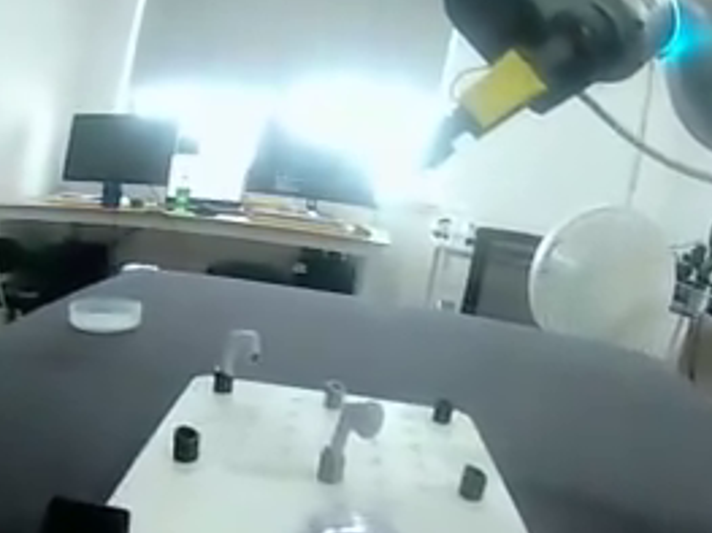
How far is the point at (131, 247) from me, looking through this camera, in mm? About 2290 millimeters.
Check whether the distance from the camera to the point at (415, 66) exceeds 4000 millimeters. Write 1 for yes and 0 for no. 0
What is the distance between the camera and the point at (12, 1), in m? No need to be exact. About 1.95 meters.
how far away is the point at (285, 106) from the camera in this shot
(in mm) About 2633 millimeters.
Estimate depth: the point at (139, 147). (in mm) About 2196 millimeters.
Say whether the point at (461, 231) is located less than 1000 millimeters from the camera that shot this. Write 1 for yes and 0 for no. 0
